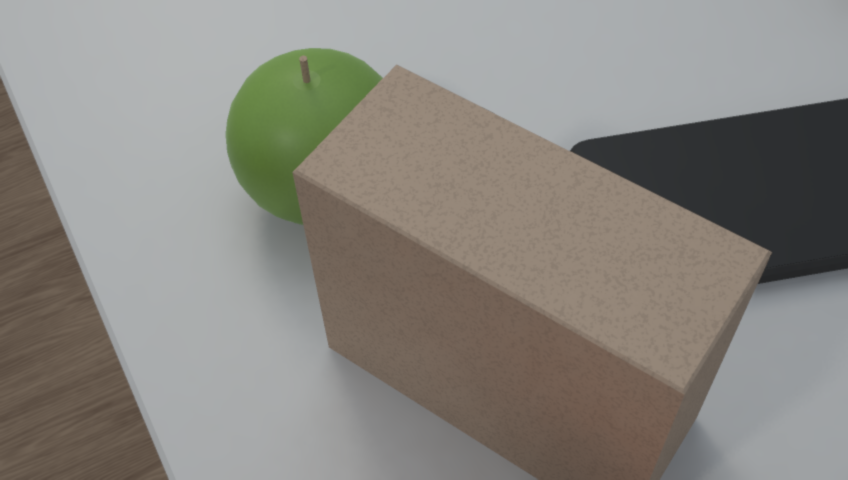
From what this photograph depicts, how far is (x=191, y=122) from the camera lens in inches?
16.09

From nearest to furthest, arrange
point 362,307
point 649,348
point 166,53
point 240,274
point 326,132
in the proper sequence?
point 649,348 < point 362,307 < point 326,132 < point 240,274 < point 166,53

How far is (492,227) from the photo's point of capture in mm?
259

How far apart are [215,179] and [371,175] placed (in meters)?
0.14

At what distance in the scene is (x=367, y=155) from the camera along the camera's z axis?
273 millimetres

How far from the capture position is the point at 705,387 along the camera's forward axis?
0.956 ft

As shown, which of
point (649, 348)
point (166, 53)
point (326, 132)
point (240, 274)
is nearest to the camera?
point (649, 348)

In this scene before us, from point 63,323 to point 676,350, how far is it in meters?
1.34

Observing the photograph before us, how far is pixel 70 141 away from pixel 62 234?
120.0cm

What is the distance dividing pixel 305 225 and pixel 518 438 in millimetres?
89

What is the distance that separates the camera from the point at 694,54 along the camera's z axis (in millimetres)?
423

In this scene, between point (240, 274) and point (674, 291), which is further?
point (240, 274)

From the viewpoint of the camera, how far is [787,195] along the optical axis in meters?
0.37

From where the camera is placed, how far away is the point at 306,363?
348 millimetres

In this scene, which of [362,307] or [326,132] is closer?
[362,307]

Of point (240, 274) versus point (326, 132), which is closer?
point (326, 132)

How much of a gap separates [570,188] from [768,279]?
12.5cm

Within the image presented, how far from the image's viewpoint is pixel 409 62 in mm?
424

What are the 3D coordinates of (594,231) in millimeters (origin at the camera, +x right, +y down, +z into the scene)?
(42, -2, 258)

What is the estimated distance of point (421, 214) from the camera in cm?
26.2

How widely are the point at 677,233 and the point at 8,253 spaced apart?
56.26 inches

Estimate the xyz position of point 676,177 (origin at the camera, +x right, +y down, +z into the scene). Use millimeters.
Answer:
(91, -23, 377)

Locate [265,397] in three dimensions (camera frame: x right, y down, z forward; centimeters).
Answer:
(-5.2, 5.1, 34.1)
